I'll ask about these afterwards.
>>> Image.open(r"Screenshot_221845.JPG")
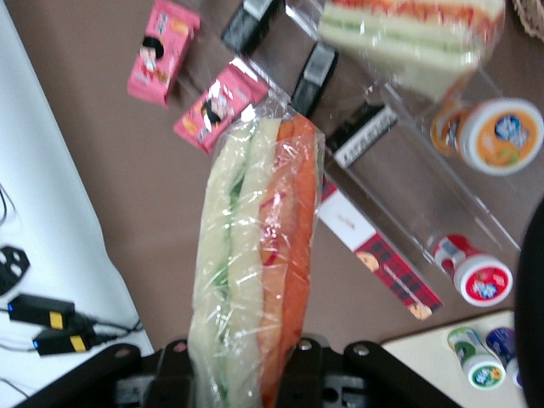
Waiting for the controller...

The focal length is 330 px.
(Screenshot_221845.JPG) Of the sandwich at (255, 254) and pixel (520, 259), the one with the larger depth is pixel (520, 259).
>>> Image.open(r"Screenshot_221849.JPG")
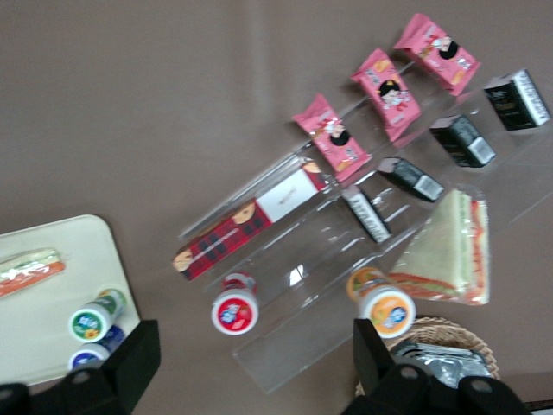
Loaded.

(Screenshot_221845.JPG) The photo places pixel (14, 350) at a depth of 26 in.
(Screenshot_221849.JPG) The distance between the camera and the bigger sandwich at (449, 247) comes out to 14 in.
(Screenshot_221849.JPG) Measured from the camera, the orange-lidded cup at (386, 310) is 14 in away.
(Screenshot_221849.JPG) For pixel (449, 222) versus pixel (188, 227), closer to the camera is pixel (449, 222).
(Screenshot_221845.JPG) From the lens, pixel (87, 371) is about 4 in away.
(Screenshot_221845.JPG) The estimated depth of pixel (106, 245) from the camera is 22 in.
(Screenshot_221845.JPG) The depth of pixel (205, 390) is 4 in.
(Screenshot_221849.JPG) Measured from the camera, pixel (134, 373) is 5 in away.
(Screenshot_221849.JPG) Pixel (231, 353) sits 24 in from the camera.
